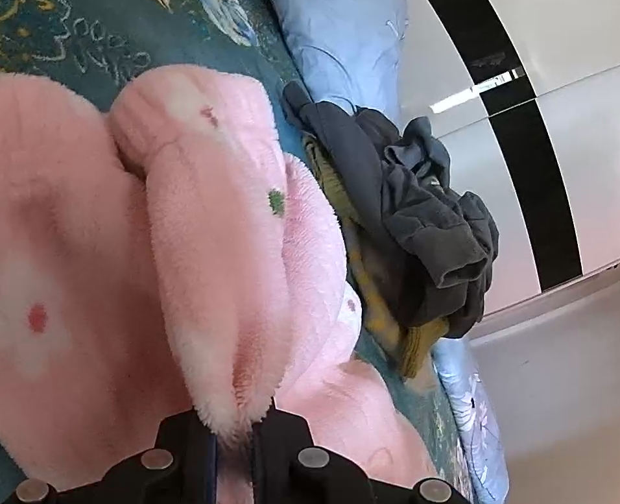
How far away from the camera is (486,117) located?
5.761 ft

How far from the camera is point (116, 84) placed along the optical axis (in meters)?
0.189

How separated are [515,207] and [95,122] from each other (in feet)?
7.003

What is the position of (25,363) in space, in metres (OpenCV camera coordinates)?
(-0.076, 0.030, 0.085)

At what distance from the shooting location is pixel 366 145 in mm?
477

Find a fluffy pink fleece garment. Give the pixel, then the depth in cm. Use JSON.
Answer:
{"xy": [34, 248], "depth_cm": 9.3}

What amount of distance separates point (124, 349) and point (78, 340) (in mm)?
15

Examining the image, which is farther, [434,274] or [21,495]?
[434,274]

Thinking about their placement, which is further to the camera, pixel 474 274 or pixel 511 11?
pixel 511 11

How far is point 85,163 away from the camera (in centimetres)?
11.1

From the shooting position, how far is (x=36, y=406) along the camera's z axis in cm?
8.5

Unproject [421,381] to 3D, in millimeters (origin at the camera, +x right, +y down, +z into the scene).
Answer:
(187, 203, 608)

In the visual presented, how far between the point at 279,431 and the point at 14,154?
0.106 metres

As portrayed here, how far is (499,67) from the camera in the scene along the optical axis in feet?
5.389

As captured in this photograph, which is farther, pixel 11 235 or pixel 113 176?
pixel 113 176

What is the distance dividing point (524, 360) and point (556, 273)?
156.2cm

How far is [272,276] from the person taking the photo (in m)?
0.113

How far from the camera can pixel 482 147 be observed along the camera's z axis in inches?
71.63
